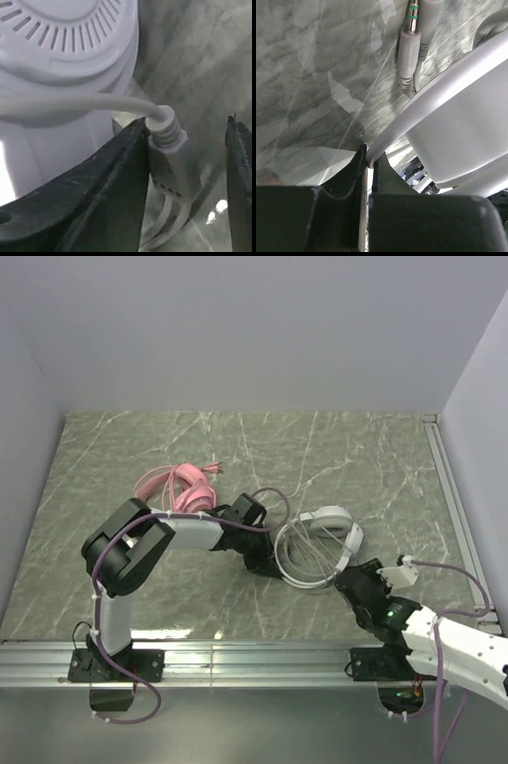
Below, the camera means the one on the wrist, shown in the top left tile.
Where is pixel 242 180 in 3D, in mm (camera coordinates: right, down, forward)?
(24, 11, 101)

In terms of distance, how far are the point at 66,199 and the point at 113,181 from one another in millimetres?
15

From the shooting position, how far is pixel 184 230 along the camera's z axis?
16.9 cm

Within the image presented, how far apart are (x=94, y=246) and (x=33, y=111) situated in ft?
0.14

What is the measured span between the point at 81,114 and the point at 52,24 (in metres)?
0.03

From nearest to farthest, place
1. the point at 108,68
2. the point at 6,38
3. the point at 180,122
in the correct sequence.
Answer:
1. the point at 6,38
2. the point at 108,68
3. the point at 180,122

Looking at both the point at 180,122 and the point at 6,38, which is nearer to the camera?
the point at 6,38

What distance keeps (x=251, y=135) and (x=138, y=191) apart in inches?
1.38

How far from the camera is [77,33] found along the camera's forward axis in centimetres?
13.2

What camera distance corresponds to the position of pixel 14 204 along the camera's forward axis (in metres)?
0.09

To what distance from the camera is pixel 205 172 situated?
16.1 centimetres

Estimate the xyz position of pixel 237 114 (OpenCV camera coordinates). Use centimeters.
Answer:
(3.5, -0.3, 15.0)

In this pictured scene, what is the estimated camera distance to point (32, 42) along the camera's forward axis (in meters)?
0.12

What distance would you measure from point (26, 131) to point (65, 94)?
0.046ft

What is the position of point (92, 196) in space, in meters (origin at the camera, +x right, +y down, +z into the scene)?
(-0.006, 0.013, 0.094)

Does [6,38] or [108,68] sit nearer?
[6,38]

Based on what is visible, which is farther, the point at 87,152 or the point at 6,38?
the point at 87,152

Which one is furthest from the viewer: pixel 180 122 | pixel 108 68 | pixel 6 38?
pixel 180 122

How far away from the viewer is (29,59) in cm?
11.7

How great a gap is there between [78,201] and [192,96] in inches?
3.18

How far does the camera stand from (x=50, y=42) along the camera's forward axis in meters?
0.12

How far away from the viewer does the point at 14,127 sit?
127mm

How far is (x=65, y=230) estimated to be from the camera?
0.257 feet
